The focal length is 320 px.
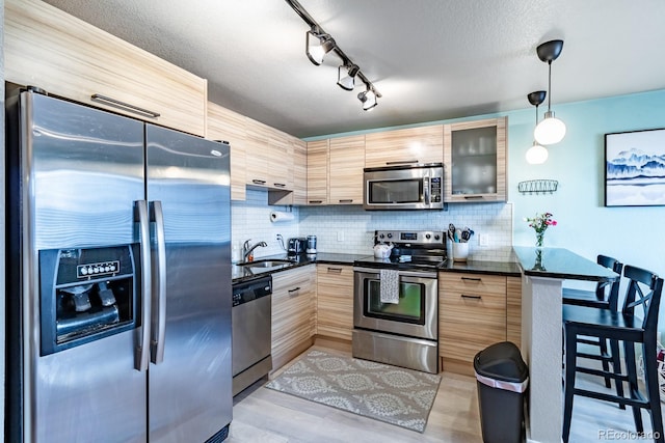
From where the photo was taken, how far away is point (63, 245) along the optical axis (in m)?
1.19

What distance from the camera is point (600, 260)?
2.37m

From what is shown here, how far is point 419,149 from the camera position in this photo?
319cm

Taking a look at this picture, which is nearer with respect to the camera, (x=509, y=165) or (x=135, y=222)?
(x=135, y=222)

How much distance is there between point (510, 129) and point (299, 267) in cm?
243

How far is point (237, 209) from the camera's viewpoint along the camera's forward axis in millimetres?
3180

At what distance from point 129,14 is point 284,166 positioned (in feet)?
5.97

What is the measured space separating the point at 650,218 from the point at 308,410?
3.14m

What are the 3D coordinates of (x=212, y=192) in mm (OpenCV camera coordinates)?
(-670, -162, 1798)

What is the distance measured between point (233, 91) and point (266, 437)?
2.49m

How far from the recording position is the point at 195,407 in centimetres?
172

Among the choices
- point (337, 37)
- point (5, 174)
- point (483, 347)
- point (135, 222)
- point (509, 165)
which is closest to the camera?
point (5, 174)

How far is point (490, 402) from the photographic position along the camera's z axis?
1809mm

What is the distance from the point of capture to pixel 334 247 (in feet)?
13.0

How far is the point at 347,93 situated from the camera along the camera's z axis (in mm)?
2666

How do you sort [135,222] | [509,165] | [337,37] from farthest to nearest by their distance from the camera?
[509,165] → [337,37] → [135,222]

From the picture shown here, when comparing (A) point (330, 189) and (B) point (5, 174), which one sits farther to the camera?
(A) point (330, 189)

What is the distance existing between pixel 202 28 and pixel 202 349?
174 cm

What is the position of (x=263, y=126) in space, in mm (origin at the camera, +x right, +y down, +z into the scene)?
(-649, -899, 3027)

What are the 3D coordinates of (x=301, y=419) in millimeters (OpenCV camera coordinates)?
(-203, 1317, 2137)

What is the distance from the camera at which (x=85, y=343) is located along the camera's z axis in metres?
1.27

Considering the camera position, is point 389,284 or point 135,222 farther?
point 389,284

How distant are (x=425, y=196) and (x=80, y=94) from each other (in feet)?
8.57
